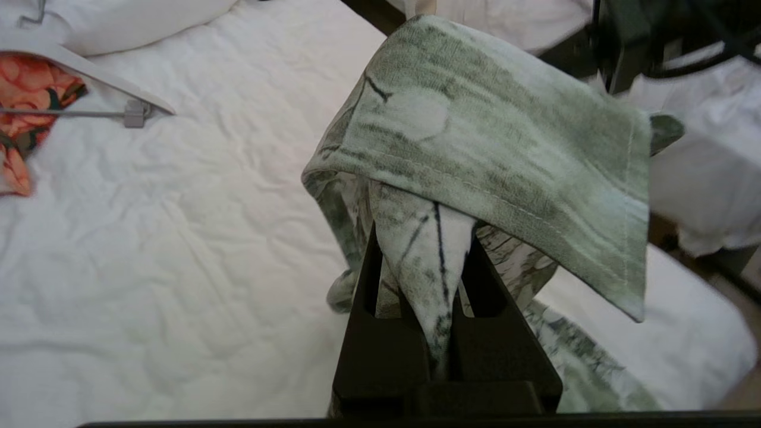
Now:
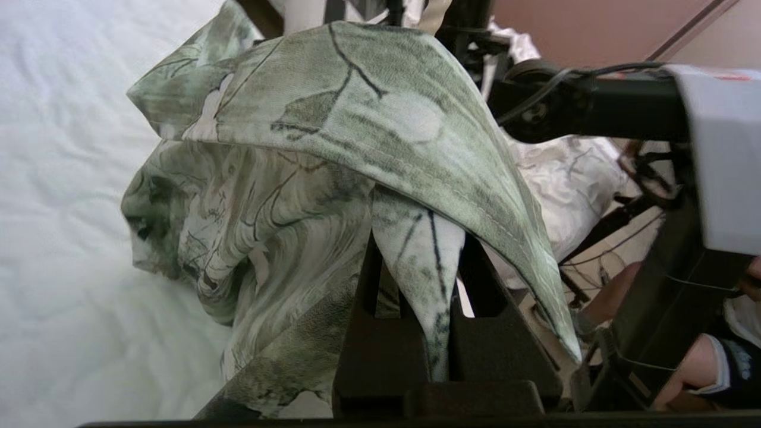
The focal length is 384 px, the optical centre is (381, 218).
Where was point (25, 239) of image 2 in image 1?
[249, 263]
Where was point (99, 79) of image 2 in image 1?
[271, 121]
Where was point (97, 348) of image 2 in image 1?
[313, 348]
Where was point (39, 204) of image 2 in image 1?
[252, 233]
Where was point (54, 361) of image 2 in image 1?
[286, 359]
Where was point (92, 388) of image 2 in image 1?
[315, 381]
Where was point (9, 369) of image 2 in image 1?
[259, 366]
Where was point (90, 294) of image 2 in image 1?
[299, 303]
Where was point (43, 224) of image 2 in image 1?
[257, 249]
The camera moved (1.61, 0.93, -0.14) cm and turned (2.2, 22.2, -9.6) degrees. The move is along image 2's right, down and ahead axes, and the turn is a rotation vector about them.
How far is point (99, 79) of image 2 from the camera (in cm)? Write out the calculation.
Match in image 1: (271, 121)
Lens distortion: small
Without the rotation = (271, 121) rotated by (-2.2, -22.2, 9.6) degrees = (105, 84)
Disparity in x = 105 − 99 = 6 px, too small to triangulate
Depth ≈ 56.8 cm
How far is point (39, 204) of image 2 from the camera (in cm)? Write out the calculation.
Match in image 1: (252, 233)
Lens distortion: small
Without the rotation = (252, 233) rotated by (-2.2, -22.2, 9.6) degrees = (48, 212)
Disparity in x = 48 − 39 = 9 px, too small to triangulate
Depth ≈ 43.2 cm
